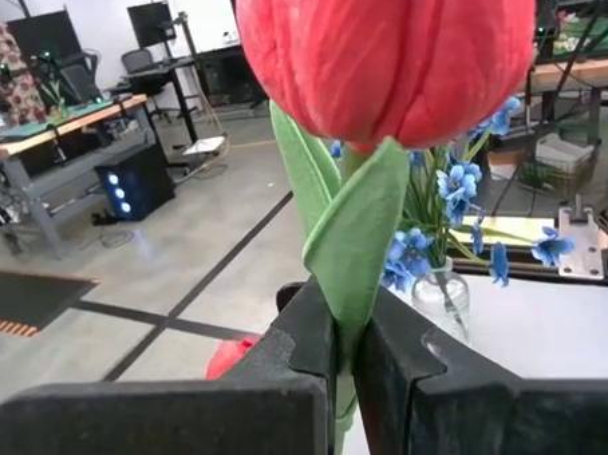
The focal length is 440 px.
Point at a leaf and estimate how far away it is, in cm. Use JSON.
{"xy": [348, 240], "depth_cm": 7.9}
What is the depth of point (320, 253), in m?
0.081
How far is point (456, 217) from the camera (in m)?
0.343
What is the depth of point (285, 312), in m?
0.082
